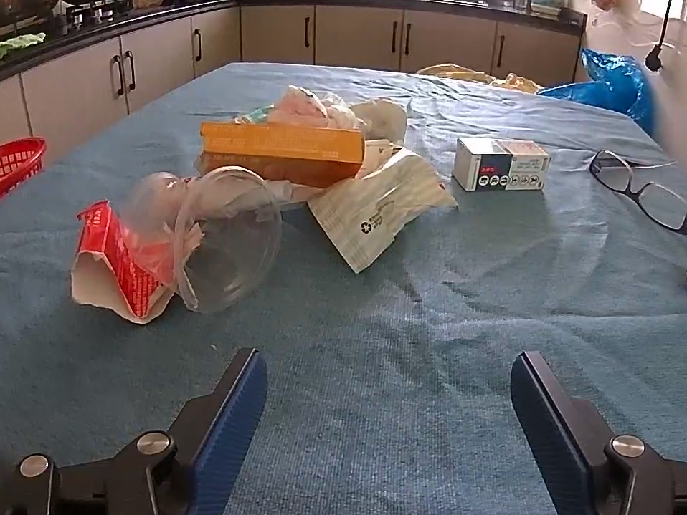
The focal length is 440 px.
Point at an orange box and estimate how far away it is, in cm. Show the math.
Location: (281, 154)
Endpoints: (278, 181), (284, 122)
Size in pixels = sqrt((284 - 278)^2 + (181 - 122)^2) = 59 px
Actual size: about 3.7 cm
Distance from the camera = focal length * actual size / size in pixels = 440 * 3.7 / 59 = 27.6 cm
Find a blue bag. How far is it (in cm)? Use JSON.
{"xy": [611, 86], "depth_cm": 88.0}
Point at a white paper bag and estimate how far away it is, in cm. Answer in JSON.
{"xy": [378, 212], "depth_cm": 26.5}
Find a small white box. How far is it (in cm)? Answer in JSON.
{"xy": [500, 165], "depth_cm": 35.5}
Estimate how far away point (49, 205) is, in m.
0.291
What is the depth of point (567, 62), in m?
1.537
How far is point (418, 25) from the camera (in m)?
1.590
